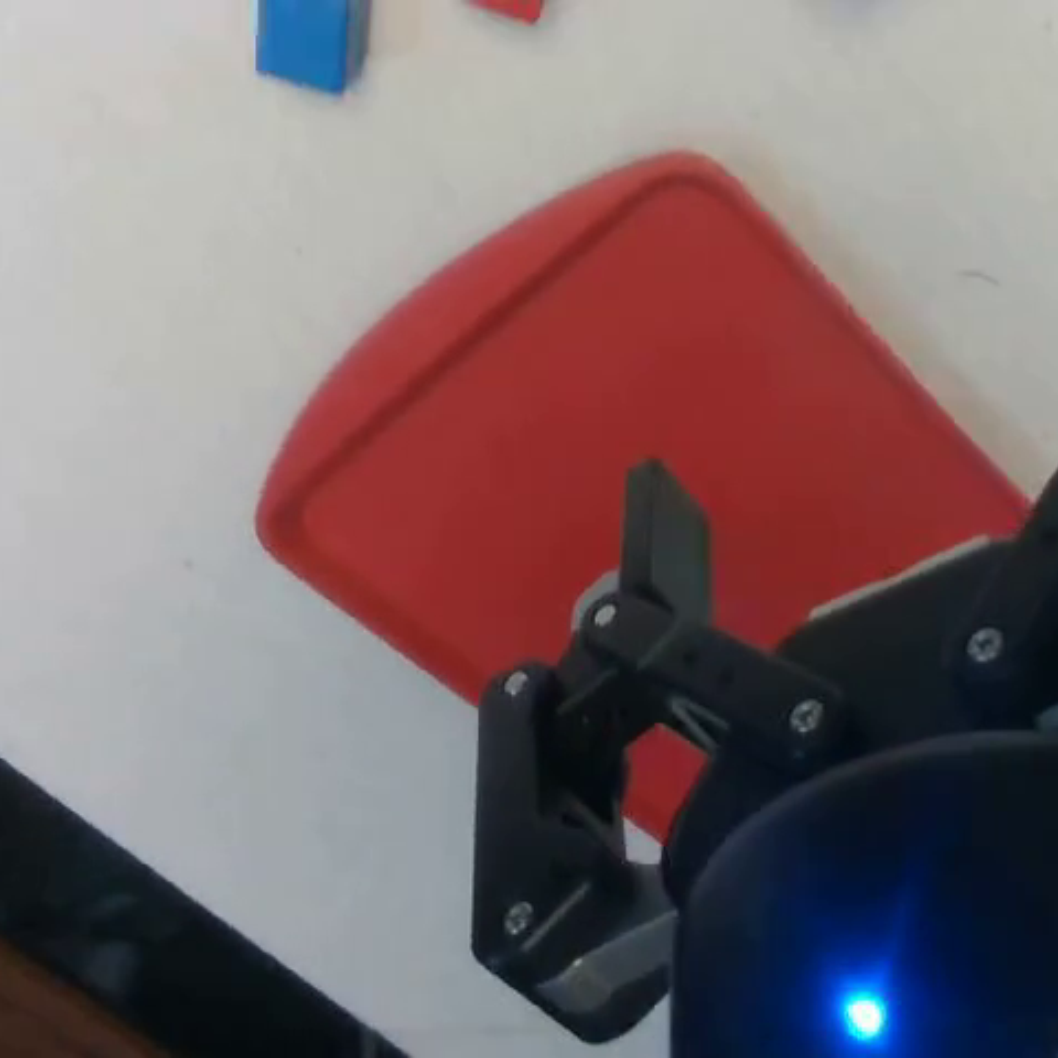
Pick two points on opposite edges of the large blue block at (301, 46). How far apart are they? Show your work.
Actual size ~ 3.4 cm
Endpoints: (258, 46), (366, 46)
Apparent size = 366 - 258 = 108 px
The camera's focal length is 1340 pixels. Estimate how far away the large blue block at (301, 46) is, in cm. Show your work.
Depth = focal length * actual size / apparent size = 1340 * 3.4 / 108 = 42.2 cm
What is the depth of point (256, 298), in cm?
51.3
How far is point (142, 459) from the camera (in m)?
0.560
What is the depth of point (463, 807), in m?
0.689
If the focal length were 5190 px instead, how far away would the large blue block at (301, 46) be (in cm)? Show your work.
Depth = focal length * actual size / apparent size = 5190 * 3.4 / 108 = 163.4 cm
